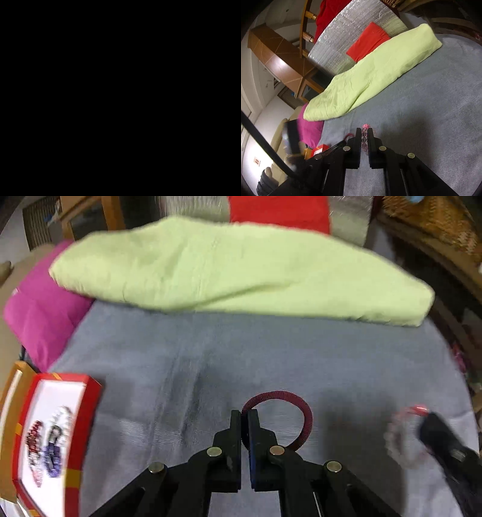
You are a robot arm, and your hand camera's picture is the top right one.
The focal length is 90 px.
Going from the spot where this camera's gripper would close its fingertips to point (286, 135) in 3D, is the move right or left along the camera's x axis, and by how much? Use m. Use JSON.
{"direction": "left", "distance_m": 0.110}

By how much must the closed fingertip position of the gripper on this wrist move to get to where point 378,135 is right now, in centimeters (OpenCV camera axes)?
(3.7, 3.8, 9.9)

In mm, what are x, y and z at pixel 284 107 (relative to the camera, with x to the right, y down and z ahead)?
(-3667, 54, 3181)

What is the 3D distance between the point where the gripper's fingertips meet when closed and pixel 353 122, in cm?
23.8

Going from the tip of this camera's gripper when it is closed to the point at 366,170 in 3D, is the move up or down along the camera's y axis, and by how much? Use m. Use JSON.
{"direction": "down", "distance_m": 0.118}

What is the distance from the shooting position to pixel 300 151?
9.7 centimetres

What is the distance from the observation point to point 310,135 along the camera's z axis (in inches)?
22.47

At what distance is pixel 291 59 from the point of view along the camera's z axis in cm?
76.6

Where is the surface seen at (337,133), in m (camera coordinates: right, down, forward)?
(-0.123, 0.129, 0.420)

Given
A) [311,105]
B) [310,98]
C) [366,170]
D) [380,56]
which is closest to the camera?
[366,170]

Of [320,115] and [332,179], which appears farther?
[320,115]

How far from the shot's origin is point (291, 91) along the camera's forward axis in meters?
3.654

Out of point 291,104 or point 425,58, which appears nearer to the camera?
point 425,58

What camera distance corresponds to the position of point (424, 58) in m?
0.230

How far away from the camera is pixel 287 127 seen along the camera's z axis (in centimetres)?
9.9

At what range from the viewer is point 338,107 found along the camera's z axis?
450mm

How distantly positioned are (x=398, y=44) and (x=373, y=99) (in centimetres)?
23.4

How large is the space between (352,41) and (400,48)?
649 mm

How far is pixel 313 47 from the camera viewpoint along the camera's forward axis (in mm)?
757

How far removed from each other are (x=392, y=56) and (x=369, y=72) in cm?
12.5

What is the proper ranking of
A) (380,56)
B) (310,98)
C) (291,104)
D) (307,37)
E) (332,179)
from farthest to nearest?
(291,104) > (310,98) > (307,37) > (380,56) > (332,179)

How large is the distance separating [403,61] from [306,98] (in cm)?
120.7

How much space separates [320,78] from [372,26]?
79.1 cm

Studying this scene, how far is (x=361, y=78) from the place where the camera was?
0.388 metres

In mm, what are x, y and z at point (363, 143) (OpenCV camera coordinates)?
(1, 51, 120)

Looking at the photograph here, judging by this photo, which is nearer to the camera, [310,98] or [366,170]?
[366,170]
